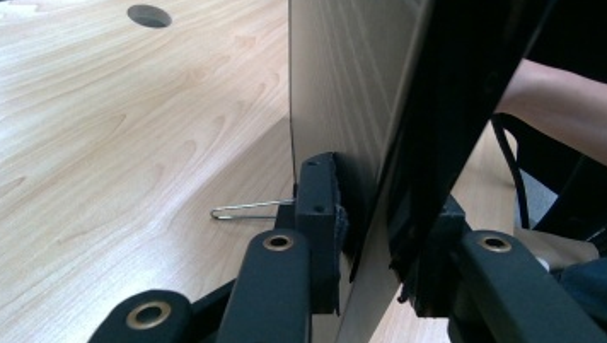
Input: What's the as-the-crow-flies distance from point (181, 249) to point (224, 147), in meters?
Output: 0.12 m.
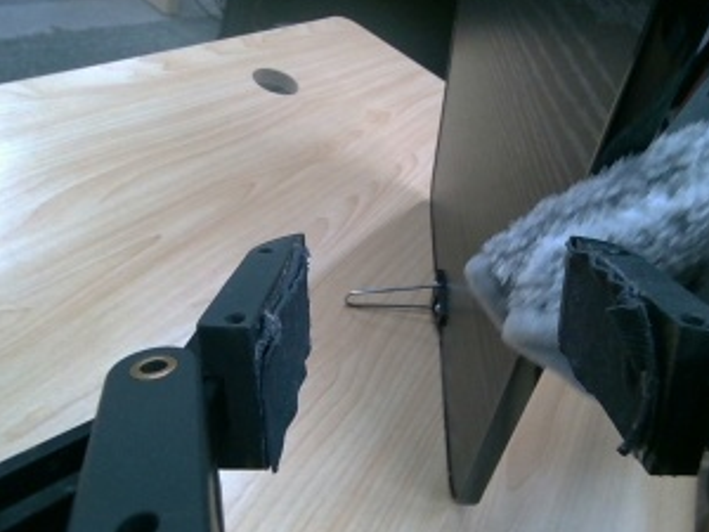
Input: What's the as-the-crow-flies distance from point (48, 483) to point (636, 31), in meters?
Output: 0.14 m.
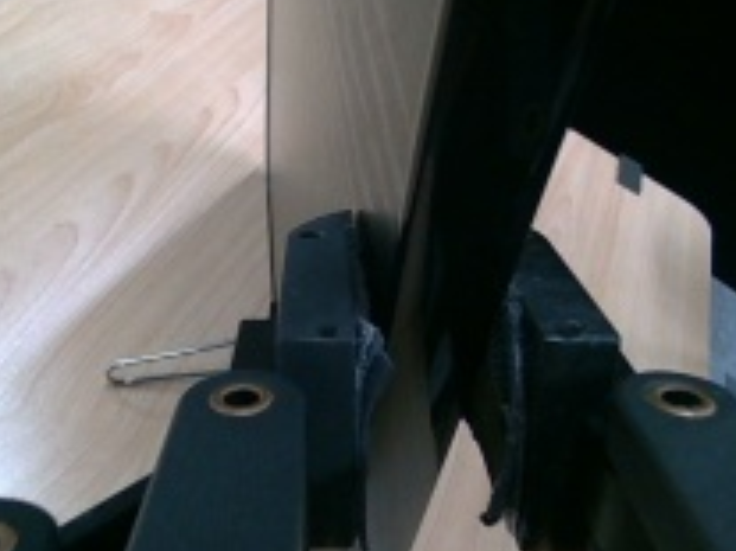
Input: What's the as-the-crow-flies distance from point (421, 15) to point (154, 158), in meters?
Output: 0.36 m.
